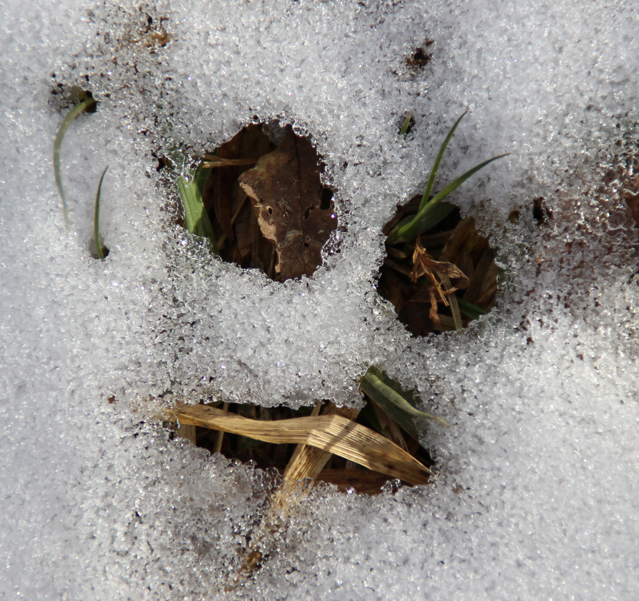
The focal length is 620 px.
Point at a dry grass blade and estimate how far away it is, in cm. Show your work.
Location: (317, 437)
Edge pixels: (176, 411), (430, 472)
Size in the image = √((430 - 176)² + (472 - 411)²) = 261 px
Physical size ≈ 7.7 cm
Distance from the camera = focal length · physical size / size in the image = 620 · 7.7 / 261 = 18.3 cm
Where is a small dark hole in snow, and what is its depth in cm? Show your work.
Location: (438, 274)
Edge pixels: (420, 194), (440, 331)
Size in the image = √((440 - 420)² + (331 - 194)²) = 138 px
Physical size ≈ 4.2 cm
Distance from the camera = focal length · physical size / size in the image = 620 · 4.2 / 138 = 18.9 cm
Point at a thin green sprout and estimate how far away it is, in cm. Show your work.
Location: (57, 153)
Edge pixels: (64, 227), (78, 103)
Size in the image = √((78 - 64)² + (227 - 103)²) = 125 px
Physical size ≈ 3.7 cm
Distance from the camera = focal length · physical size / size in the image = 620 · 3.7 / 125 = 18.4 cm
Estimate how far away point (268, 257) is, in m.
0.195
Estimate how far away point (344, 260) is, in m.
0.181
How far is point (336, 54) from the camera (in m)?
0.185
